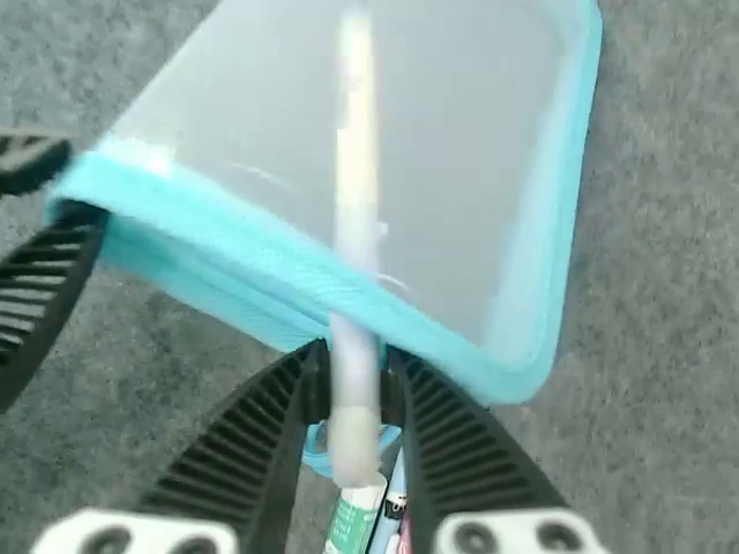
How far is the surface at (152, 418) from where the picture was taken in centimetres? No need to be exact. Its depth is about 24 cm.
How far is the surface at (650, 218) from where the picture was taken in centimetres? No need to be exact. Its depth is about 26 cm.
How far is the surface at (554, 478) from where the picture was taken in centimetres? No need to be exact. Its depth is about 26 cm.
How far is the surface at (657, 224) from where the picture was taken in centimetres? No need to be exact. Its depth is about 26 cm.
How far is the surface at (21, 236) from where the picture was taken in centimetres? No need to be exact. Its depth is about 23 cm.
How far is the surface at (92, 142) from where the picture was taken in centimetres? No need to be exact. Its depth is about 23 cm.
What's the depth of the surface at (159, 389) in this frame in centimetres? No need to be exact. The depth is 24 cm.
